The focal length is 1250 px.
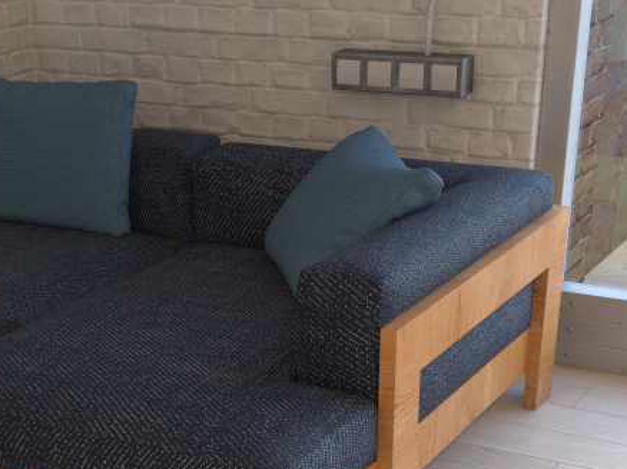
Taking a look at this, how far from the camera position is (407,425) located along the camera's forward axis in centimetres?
269

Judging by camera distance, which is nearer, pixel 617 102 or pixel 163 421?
pixel 163 421

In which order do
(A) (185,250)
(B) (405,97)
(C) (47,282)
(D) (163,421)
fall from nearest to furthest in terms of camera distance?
(D) (163,421) → (C) (47,282) → (A) (185,250) → (B) (405,97)

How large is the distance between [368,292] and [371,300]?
0.06 ft

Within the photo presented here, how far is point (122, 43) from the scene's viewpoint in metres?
4.27

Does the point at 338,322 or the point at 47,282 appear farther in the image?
the point at 47,282

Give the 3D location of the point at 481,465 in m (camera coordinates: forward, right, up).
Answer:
(3.18, 0.43, -0.57)

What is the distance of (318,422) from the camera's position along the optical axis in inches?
97.6

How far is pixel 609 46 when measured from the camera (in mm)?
3641

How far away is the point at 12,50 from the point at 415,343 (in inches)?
88.2

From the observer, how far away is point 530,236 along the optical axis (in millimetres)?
3218

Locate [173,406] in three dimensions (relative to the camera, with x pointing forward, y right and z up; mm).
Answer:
(2513, -279, -337)

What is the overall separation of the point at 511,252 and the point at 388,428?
0.67 metres

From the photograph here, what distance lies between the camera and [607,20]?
11.9ft

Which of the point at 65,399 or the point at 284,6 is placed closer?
the point at 65,399

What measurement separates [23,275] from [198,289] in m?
0.49

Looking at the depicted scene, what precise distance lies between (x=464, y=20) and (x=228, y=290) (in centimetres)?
107

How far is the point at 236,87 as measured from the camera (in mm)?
4107

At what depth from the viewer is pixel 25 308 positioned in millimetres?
3190

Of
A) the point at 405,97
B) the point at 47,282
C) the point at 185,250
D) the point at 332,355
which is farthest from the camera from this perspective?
the point at 405,97

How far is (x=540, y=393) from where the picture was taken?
352 cm

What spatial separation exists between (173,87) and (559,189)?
1284 mm

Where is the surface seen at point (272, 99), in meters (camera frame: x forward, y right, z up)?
(4.05, -0.13, 0.40)
